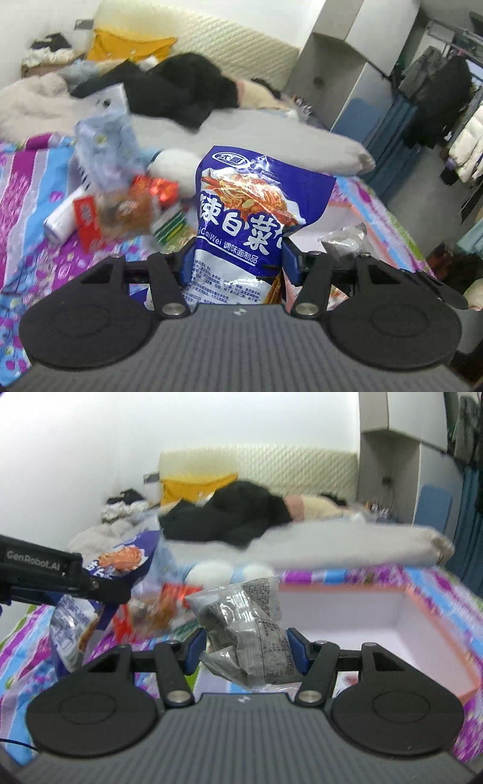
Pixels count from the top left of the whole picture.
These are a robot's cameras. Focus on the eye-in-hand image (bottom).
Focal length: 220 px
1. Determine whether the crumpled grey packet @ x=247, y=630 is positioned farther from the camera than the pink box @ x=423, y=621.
No.
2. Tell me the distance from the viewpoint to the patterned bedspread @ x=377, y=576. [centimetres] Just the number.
63.9
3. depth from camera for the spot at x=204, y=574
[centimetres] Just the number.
54.1
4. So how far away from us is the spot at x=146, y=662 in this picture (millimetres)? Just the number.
84
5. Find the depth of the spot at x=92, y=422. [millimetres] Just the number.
1164
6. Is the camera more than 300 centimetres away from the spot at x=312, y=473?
No.
